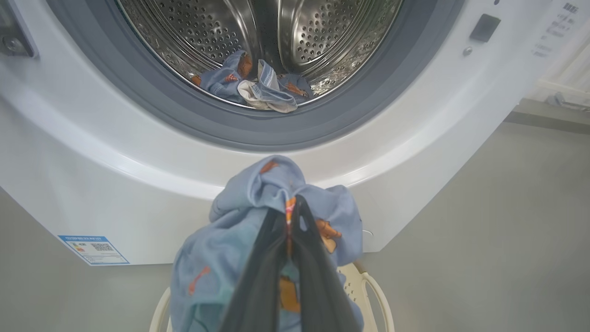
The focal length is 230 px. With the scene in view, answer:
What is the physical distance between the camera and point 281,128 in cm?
26.5

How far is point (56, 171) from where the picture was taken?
0.228 m

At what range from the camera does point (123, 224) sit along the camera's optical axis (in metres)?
0.314

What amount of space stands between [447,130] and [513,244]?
649mm

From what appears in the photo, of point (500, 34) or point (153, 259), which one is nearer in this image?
point (500, 34)

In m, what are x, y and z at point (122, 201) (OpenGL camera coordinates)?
(-0.218, -0.030, -0.277)

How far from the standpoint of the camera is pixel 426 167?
31.2cm

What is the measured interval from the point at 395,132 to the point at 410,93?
0.049 m

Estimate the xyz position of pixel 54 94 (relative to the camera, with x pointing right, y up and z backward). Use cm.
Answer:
(-21.6, 7.4, -18.8)

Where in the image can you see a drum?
[322,37]

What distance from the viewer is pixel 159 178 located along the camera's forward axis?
26.7cm

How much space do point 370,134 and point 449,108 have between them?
91 millimetres

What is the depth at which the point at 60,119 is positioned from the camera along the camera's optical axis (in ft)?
0.659

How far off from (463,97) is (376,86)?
0.336 feet

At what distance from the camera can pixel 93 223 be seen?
1.003 feet

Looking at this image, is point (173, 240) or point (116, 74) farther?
point (173, 240)

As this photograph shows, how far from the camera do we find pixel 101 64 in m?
0.180

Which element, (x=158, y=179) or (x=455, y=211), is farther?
(x=455, y=211)
